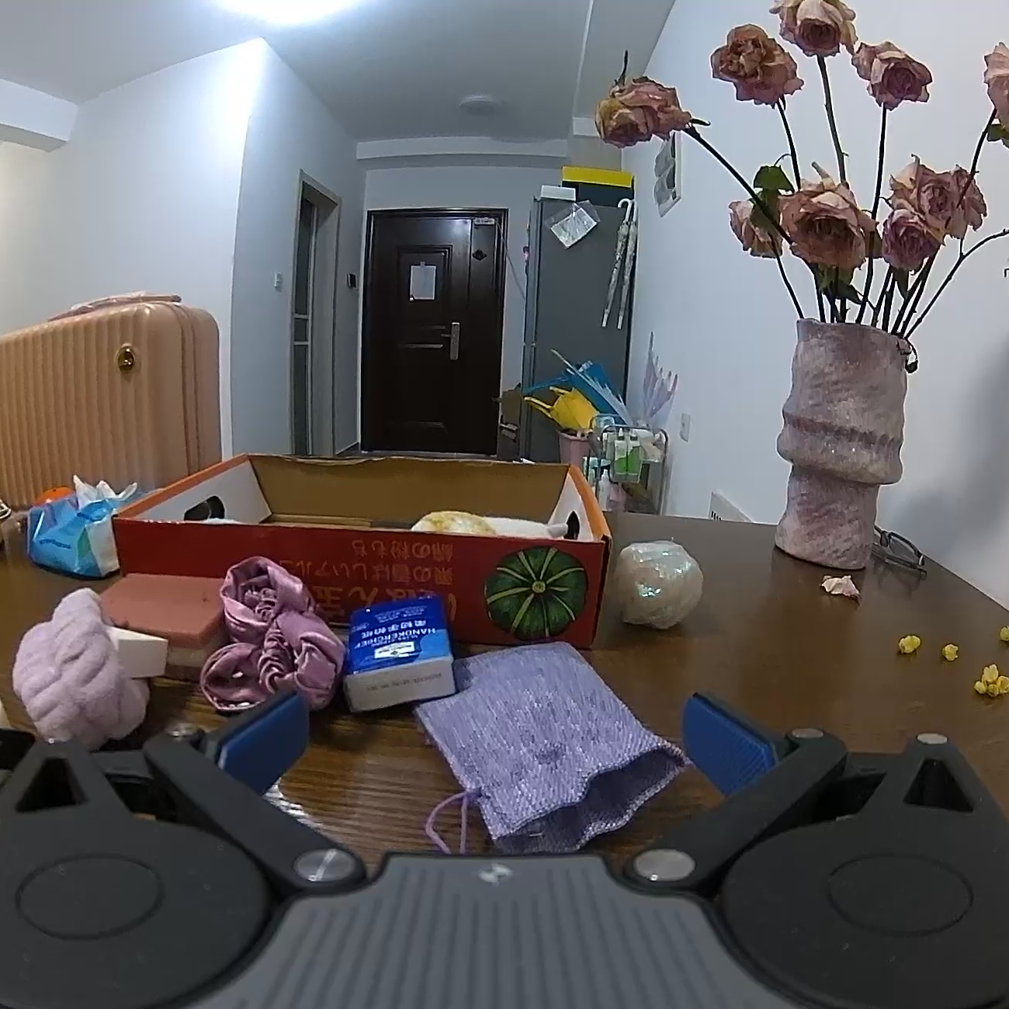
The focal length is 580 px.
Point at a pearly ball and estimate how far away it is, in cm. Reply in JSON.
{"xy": [656, 583], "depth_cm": 35.2}
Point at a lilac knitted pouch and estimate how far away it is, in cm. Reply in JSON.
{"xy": [543, 738], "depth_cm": 21.1}
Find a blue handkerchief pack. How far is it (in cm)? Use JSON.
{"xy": [400, 649], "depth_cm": 27.4}
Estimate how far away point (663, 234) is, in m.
2.050
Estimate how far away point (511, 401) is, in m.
4.376
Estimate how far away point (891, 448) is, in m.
0.454
